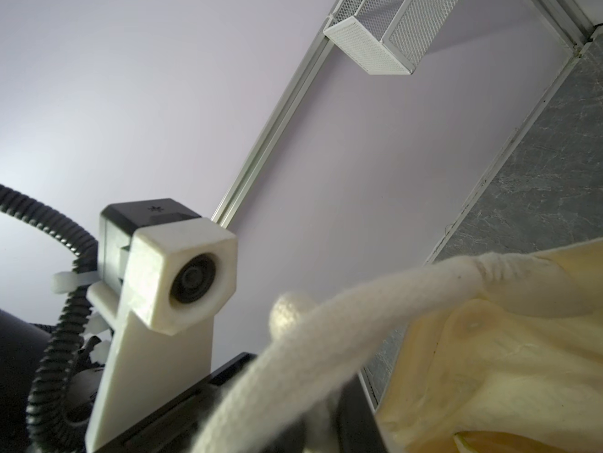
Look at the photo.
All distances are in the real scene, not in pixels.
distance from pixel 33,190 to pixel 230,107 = 344 millimetres
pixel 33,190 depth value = 527 millimetres
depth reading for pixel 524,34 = 518 millimetres
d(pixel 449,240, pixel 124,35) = 637 millimetres
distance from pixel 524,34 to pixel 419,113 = 233 millimetres
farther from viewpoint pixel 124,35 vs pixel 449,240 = Pixel 449,240
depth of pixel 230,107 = 510 millimetres
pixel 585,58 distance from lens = 469 millimetres
